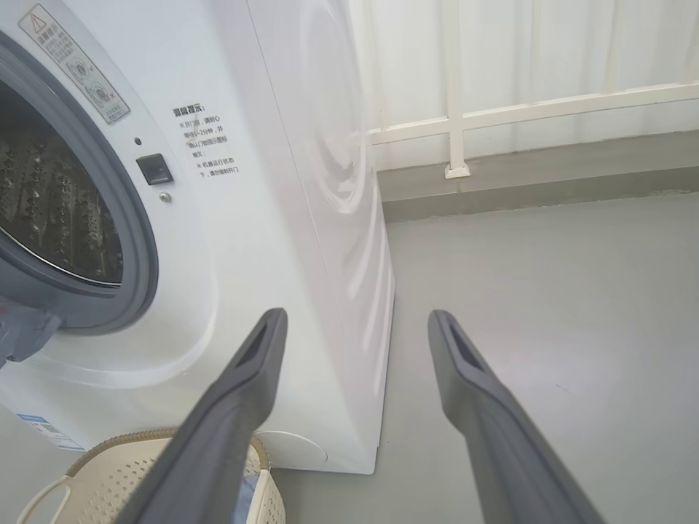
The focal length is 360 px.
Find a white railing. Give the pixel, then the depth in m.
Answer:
(535, 102), 0.938 m

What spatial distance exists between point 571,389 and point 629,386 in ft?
0.252

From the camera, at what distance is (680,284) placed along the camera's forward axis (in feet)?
2.067

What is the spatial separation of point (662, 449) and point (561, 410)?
11.5 cm

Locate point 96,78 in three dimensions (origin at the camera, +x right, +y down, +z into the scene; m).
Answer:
(-0.166, -0.121, 0.229)

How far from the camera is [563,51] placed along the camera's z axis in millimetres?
880

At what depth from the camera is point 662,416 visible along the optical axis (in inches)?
18.02

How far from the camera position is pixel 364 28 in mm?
914

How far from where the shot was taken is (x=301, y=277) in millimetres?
282

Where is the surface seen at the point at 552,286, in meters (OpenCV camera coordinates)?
(0.396, 0.049, 0.701)

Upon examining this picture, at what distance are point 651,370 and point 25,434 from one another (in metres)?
1.087

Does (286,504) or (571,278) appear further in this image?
(571,278)

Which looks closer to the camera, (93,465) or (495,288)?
(93,465)

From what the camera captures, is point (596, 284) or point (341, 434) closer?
point (341, 434)

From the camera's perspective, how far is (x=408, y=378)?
1.976 feet

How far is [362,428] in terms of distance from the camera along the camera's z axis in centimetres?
41.2

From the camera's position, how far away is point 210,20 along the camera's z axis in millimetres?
188

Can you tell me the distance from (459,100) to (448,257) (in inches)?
16.66
